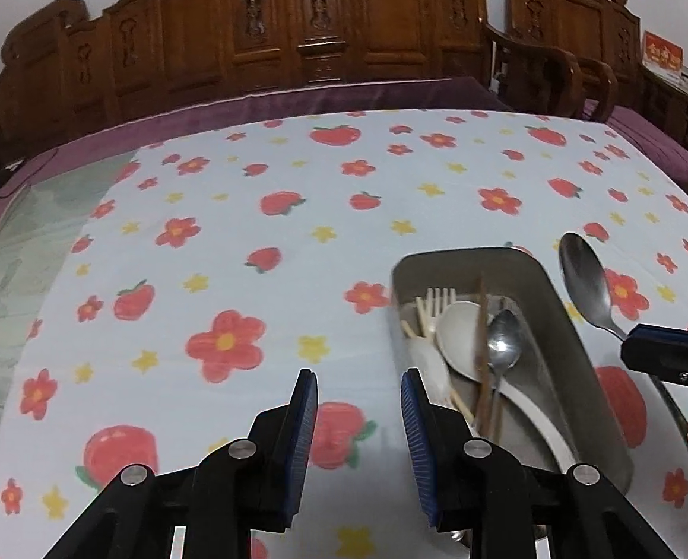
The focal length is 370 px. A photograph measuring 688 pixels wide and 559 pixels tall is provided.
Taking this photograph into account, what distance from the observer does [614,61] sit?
3.349 ft

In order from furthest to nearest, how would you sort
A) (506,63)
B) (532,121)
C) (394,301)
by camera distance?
1. (506,63)
2. (532,121)
3. (394,301)

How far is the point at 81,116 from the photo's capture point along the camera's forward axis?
1067 mm

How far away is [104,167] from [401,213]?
0.573 metres

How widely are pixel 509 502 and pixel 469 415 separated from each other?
17.9 centimetres

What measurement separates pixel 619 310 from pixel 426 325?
0.689 ft

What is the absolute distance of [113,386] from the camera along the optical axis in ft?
0.849

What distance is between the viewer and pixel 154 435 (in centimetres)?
23.0

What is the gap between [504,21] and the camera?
3.408ft

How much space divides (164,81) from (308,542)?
1388mm

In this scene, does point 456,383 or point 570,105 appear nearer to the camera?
point 456,383

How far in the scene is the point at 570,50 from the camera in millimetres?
1033

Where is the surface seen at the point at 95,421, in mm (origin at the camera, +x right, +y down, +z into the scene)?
(-209, 115, 236)

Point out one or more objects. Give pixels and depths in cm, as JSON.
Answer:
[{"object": "tray", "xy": [569, 325], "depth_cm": 21.7}, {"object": "glossy white tablecloth", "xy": [243, 242], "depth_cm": 37.5}]

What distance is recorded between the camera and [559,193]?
41.9 centimetres

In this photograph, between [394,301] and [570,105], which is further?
[570,105]

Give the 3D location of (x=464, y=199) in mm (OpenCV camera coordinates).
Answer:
(142, -96, 409)

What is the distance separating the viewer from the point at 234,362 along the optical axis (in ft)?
0.898
